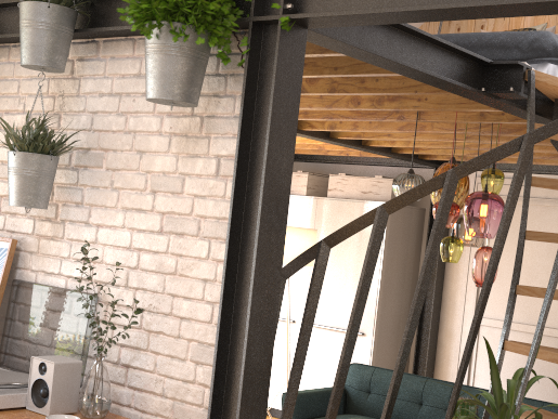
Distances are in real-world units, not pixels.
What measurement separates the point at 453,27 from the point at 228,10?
5397 mm

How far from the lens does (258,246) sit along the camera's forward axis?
3.04 meters

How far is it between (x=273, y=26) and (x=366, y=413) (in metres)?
4.16

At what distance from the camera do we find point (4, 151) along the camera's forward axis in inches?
163

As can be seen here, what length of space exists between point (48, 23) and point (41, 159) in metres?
0.50

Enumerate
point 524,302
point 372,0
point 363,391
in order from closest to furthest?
point 372,0, point 363,391, point 524,302

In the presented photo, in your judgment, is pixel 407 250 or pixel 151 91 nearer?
pixel 151 91

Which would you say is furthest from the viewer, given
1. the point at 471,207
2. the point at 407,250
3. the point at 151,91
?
the point at 407,250

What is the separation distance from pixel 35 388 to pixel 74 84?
3.93ft

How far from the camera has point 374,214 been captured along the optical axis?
308cm

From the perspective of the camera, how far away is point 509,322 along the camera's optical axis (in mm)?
3850

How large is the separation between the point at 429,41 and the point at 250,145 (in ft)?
3.37

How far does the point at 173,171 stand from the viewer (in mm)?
3457

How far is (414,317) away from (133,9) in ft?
4.42

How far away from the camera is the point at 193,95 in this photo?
319cm

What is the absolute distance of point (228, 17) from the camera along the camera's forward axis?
3.17m

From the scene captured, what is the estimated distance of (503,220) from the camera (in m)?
2.90

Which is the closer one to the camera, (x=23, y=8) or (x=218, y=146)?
(x=218, y=146)

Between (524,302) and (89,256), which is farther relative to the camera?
(524,302)

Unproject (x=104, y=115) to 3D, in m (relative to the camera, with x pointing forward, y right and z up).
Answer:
(3.73, -0.66, 0.36)

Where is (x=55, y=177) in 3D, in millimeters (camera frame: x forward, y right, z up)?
(3900, -881, 127)

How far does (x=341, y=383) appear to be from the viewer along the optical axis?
10.2ft

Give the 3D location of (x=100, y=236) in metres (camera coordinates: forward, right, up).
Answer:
(3.69, -0.67, -0.10)
